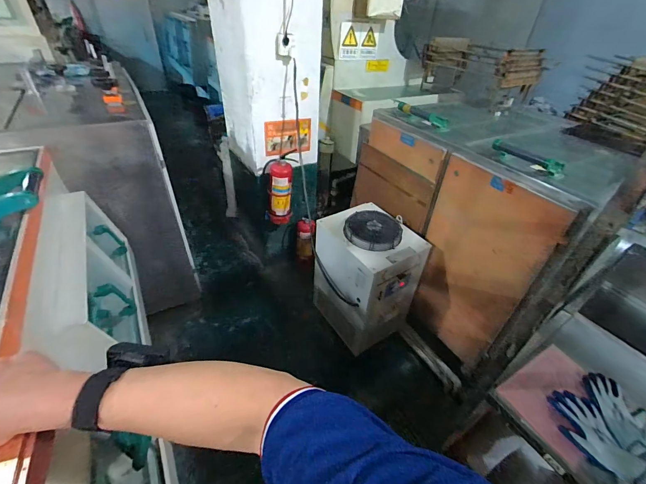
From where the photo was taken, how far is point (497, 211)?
1.259 metres

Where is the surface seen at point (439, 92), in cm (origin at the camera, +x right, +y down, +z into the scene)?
(83.8, -106.9, 214.6)

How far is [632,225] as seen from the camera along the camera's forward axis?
0.912 metres

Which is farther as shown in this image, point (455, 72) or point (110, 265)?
point (455, 72)

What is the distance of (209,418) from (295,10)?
5.707 feet

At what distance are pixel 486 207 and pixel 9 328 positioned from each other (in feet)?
4.967

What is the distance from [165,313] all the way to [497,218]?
1.871m

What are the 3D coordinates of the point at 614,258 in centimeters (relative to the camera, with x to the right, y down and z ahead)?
(81.2, 4.7, 81.4)

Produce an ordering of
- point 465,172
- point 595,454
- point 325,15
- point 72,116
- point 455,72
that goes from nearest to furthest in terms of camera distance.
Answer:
point 595,454 → point 465,172 → point 72,116 → point 325,15 → point 455,72

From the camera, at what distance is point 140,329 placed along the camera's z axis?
1.083m

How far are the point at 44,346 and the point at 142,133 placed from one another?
1184mm

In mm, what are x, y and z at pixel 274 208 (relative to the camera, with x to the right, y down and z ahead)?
(-305, -209, 1940)

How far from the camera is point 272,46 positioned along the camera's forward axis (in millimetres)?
1533

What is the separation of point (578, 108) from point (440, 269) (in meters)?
1.345

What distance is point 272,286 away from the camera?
2.496 meters

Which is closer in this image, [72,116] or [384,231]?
[384,231]

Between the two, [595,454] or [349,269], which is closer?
[595,454]

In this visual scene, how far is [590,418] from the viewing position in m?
0.781

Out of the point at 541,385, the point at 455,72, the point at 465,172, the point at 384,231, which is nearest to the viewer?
the point at 541,385

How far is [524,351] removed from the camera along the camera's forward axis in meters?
0.897

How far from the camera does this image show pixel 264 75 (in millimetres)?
1592

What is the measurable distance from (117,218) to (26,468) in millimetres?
1480

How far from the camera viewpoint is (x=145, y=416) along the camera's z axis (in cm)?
32.1
